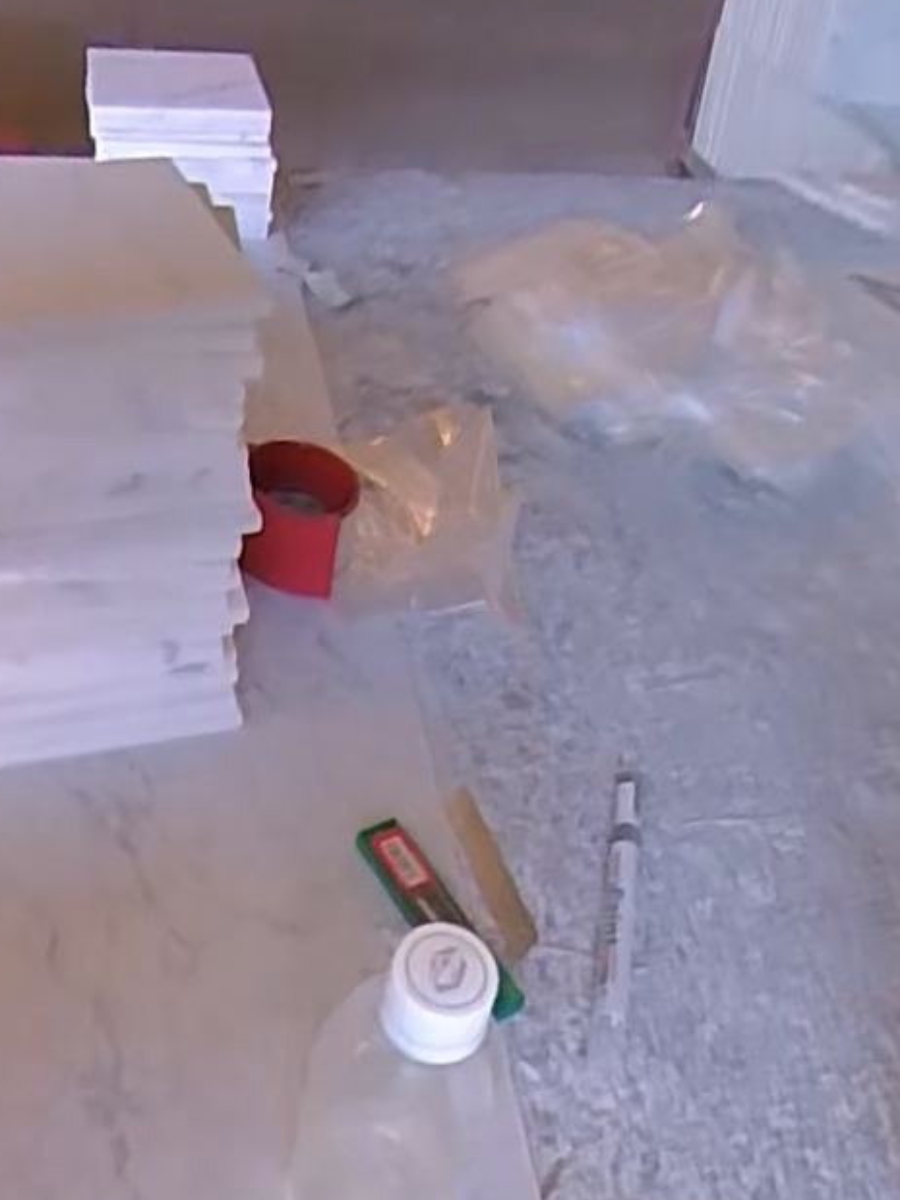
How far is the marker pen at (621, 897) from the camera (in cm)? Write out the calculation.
Edges: (630, 768), (611, 1025)
True span across the view ≈ 13.3 cm
Apparent span = √((630 - 611)² + (1025 - 768)²) = 258 px
Focal length ≈ 1160 px
Distance from the camera = focal length · true span / apparent span = 1160 · 13.3 / 258 = 59.8 cm
